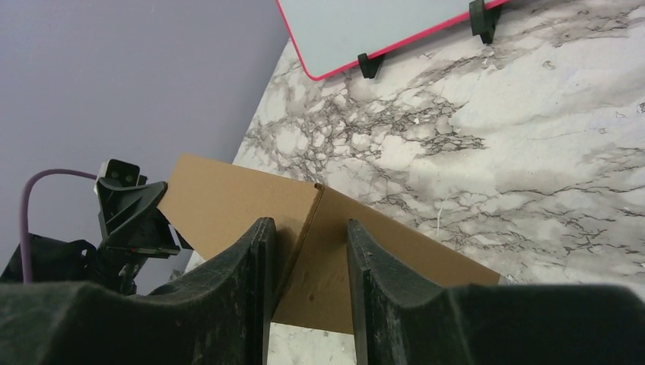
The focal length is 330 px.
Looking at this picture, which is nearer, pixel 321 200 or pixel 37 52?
pixel 321 200

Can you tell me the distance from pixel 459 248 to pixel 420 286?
0.224m

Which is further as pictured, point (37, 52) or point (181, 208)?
point (37, 52)

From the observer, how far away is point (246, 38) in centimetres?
74.6

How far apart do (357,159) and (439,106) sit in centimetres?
11.6

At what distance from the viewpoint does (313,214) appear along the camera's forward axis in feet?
0.453

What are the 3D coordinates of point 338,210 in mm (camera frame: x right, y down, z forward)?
(6, 11, 145)

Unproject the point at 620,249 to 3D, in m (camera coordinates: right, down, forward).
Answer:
(0.181, 0.039, 0.200)

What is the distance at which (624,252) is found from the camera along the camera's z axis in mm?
198

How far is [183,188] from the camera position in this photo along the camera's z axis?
0.930ft

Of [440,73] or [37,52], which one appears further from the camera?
[37,52]

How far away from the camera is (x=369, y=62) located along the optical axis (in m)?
0.427

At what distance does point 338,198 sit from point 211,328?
89 mm

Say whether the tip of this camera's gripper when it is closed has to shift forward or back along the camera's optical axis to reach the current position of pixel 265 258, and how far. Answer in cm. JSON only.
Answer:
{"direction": "back", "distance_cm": 3.7}

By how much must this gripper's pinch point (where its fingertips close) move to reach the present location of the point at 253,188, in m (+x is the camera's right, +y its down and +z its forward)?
(-0.034, -0.017, 0.034)

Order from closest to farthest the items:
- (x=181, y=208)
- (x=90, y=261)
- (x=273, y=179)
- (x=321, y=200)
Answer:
1. (x=321, y=200)
2. (x=273, y=179)
3. (x=181, y=208)
4. (x=90, y=261)

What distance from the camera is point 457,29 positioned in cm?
36.6

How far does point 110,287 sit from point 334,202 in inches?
15.19

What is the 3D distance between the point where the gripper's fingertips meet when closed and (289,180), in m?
0.026

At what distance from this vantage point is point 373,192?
0.374 meters

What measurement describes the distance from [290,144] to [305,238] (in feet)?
1.431

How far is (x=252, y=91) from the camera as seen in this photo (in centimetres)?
77.8

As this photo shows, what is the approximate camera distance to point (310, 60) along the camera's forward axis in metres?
0.508

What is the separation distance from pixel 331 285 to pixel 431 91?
0.933 ft

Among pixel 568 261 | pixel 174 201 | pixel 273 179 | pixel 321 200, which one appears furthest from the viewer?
pixel 174 201

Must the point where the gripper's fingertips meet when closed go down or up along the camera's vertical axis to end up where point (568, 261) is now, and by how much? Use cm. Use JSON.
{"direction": "down", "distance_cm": 3.2}

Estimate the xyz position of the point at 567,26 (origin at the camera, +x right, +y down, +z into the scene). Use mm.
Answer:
(204, -132, 273)
